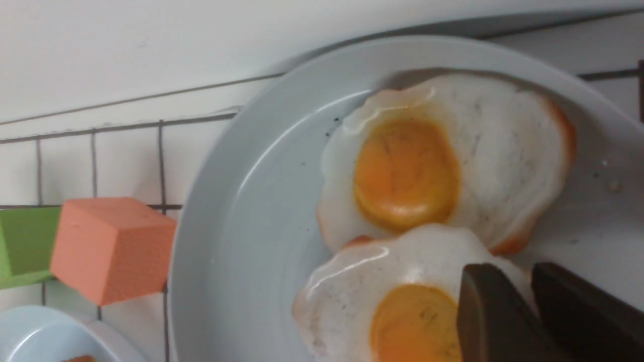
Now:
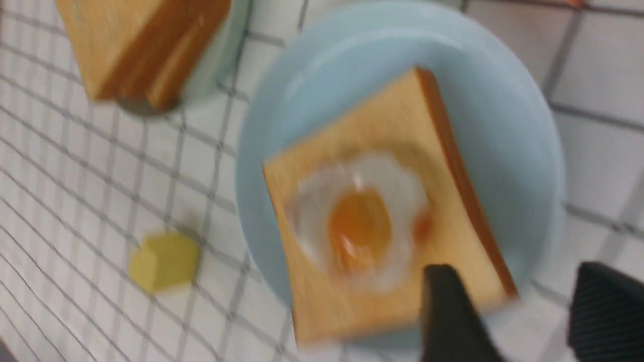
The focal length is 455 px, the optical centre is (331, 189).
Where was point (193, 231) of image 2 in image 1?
out of view
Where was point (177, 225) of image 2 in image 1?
out of view
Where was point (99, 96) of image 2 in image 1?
out of view
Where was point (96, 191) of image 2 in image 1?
out of view
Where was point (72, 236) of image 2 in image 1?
out of view
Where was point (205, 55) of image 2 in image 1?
out of view
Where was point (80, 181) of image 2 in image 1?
out of view
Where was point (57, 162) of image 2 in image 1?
out of view
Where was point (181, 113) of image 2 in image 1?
out of view
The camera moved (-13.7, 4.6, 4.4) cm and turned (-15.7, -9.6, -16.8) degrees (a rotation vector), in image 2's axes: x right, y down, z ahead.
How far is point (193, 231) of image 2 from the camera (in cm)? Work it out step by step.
Same point in image 1: out of view, so can't triangulate
Estimated depth ≈ 36.3 cm
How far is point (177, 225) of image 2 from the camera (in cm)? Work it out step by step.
Same point in image 1: out of view, so can't triangulate
Estimated depth ≈ 37.5 cm
